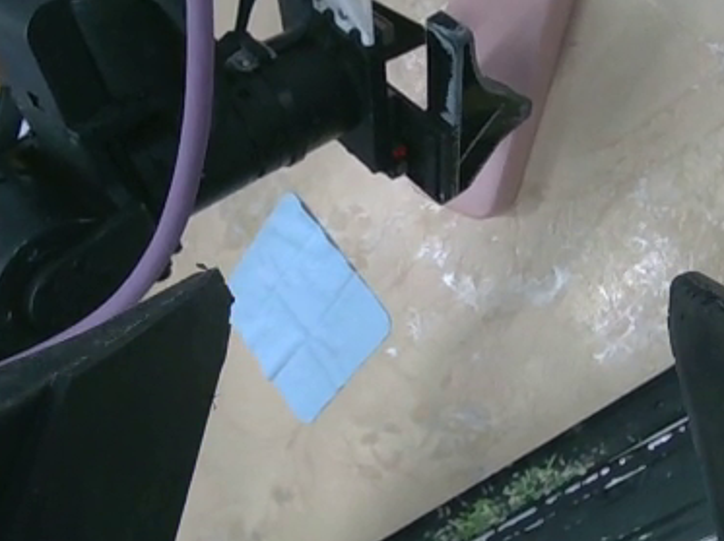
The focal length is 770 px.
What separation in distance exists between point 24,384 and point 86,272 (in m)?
0.20

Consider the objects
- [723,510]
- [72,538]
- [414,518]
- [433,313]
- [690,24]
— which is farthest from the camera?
[414,518]

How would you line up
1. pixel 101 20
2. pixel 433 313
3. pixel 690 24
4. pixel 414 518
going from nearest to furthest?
pixel 101 20 → pixel 690 24 → pixel 433 313 → pixel 414 518

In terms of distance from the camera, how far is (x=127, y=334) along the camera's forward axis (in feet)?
0.39

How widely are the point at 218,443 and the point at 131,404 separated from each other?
610 millimetres

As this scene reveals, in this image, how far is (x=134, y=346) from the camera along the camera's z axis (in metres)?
0.12

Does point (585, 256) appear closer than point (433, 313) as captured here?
Yes

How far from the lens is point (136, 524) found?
0.12 metres

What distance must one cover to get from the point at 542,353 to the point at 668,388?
0.267 feet

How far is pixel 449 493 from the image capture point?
0.55 metres

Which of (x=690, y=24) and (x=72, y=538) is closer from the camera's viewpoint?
(x=72, y=538)

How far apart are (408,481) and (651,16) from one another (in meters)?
0.36

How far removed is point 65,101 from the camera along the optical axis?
0.919ft

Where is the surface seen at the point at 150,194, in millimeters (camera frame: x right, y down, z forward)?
(-81, -30, 305)

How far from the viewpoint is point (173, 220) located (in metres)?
0.29

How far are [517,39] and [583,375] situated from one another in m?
0.21

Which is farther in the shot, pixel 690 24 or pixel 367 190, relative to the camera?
pixel 367 190

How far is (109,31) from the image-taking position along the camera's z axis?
27.3cm

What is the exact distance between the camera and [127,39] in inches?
10.93

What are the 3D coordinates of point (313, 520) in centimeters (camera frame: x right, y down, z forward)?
(-3.7, 20.1, 64.0)

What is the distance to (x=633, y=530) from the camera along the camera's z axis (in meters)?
0.45

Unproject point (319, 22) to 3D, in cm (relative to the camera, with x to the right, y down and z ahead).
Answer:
(-1.9, -11.4, 34.7)

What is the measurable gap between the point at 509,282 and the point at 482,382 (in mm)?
74
